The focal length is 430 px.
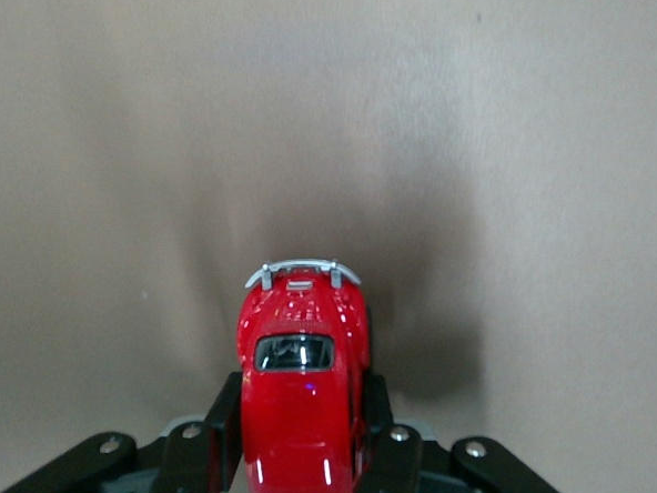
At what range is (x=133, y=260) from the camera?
0.17 meters

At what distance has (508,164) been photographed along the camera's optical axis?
143 mm

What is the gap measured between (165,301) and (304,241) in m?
0.06

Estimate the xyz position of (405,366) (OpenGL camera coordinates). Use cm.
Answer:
(2.9, -4.5, -15.9)

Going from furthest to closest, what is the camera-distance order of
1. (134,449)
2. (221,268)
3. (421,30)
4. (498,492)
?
1. (221,268)
2. (421,30)
3. (134,449)
4. (498,492)

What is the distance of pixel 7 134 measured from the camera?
0.537 feet

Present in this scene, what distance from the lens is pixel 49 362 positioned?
0.582 feet

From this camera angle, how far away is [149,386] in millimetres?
173

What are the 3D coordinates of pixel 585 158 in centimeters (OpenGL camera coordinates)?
(8.5, 2.9, -13.9)

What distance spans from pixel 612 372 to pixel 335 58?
0.15 metres

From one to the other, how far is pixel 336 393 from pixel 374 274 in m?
0.05

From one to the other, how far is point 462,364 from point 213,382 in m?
0.10

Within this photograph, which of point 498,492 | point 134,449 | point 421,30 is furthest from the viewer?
point 421,30

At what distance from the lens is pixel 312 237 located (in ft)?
0.51

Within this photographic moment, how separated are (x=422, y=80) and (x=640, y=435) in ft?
0.49

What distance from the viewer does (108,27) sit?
15.2cm

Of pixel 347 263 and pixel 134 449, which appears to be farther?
pixel 347 263

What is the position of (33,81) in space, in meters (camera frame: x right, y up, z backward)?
(-0.109, 0.061, -0.159)

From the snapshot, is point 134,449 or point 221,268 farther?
point 221,268

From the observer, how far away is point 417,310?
6.10 inches

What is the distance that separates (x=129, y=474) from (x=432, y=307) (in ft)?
0.34

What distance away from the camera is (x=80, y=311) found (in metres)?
0.17

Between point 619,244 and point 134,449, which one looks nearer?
point 134,449
